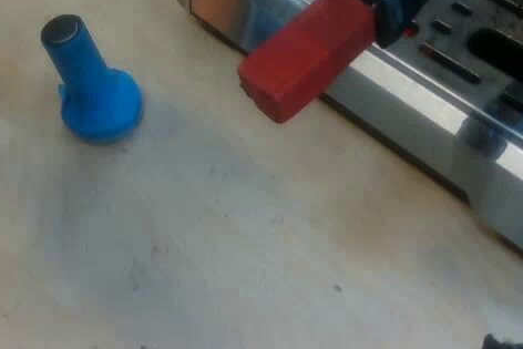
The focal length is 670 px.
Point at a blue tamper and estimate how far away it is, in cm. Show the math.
Location: (89, 81)
Edges: (40, 34), (128, 134)
Apparent size = sqrt((128 - 40)**2 + (134 - 34)**2) = 133 px
Real size ~ 7.5 cm
Distance from the camera = focal length * real size / apparent size = 670 * 7.5 / 133 = 37.8 cm
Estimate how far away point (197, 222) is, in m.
0.39
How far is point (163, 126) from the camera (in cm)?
42.0
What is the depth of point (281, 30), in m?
0.23
